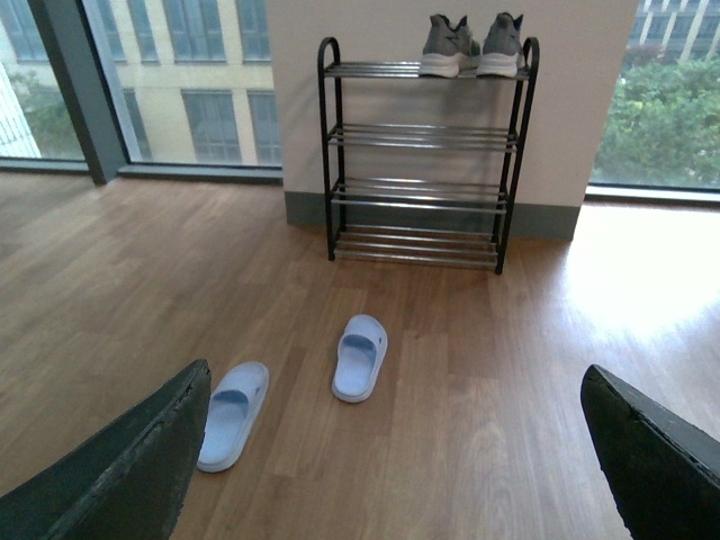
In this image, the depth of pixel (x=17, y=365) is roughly 89.0 centimeters.
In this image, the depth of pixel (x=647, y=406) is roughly 8.3 centimeters.
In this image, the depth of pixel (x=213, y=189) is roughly 164.7 centimeters.
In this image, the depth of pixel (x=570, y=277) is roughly 113.4 centimeters.
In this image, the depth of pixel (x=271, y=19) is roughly 111.9 centimeters.
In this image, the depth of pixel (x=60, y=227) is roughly 139.6 centimeters.
